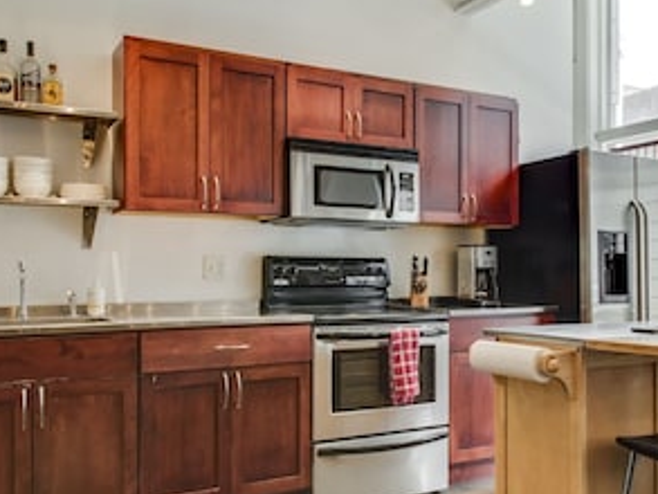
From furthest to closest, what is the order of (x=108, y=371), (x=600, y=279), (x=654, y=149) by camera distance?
(x=654, y=149), (x=600, y=279), (x=108, y=371)

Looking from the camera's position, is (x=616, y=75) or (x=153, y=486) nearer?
(x=153, y=486)

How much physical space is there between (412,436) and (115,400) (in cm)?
152

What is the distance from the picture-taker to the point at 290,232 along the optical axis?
12.9ft

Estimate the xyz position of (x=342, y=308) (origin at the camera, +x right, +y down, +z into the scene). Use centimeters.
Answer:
(8, 35, 382)

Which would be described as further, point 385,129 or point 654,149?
point 654,149

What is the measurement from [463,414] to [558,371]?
72.0 inches

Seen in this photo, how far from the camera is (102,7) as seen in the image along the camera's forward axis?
3.51 m

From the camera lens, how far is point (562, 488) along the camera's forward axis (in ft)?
6.90

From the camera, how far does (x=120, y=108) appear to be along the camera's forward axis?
3.33 meters

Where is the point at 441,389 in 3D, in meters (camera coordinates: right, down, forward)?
(0.61, 0.77, 3.63)

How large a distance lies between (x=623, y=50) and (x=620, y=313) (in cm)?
219

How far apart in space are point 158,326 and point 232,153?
0.99 metres

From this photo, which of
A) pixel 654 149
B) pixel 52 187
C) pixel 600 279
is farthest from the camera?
pixel 654 149

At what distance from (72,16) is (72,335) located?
5.43 feet

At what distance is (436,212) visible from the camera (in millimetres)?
4054

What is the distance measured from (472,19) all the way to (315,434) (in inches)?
118

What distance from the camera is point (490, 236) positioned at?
4597mm

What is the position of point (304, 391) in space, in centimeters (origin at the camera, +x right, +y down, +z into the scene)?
(-12, 70, 325)

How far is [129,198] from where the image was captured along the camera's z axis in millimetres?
3196

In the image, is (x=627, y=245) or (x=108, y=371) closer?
(x=108, y=371)

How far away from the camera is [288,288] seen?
3813mm

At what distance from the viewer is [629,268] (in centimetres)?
408
